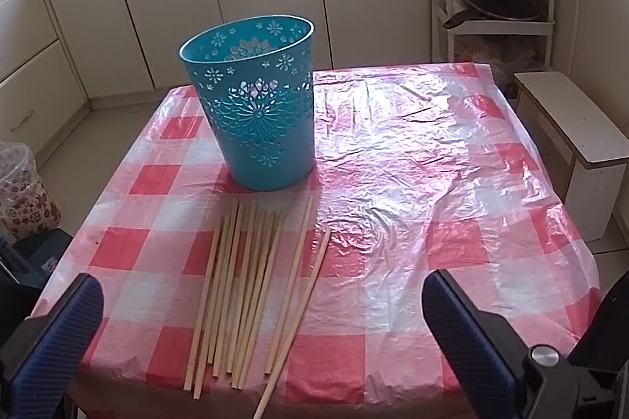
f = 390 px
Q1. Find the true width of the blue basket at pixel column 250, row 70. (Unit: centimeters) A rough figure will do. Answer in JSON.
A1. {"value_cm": 11}

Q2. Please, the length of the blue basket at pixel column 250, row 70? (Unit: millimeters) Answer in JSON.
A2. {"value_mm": 190}

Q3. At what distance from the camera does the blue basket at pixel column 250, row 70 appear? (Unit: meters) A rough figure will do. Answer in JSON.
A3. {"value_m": 0.33}

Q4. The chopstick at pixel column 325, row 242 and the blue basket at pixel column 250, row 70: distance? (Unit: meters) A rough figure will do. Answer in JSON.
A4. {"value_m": 0.17}

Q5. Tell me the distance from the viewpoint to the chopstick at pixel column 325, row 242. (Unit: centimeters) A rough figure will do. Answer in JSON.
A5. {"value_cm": 35}

